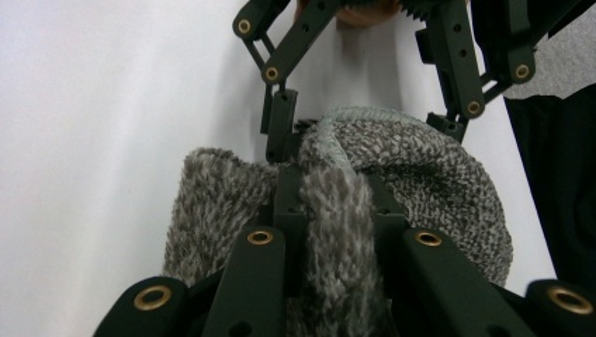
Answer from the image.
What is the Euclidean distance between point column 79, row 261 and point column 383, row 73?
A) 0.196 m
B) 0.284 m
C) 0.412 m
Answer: A
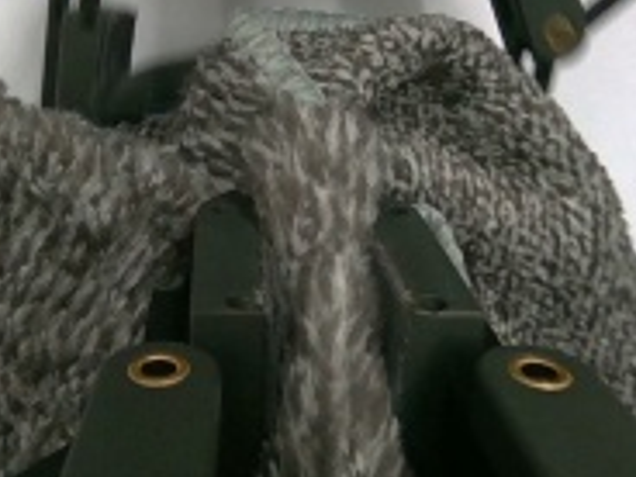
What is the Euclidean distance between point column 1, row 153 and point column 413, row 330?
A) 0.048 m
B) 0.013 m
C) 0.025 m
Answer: A
